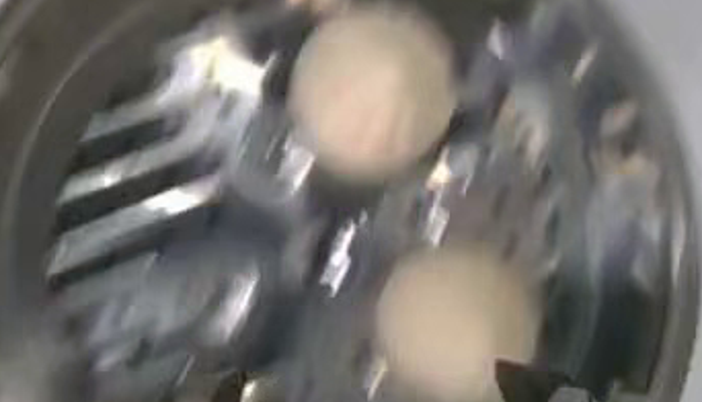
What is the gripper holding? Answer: nothing
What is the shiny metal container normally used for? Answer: cooking or steaming food
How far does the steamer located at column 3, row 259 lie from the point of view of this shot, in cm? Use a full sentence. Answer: The distance from the camera to the steamer located at column 3, row 259 comes out to 28.3 cm.
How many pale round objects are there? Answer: two
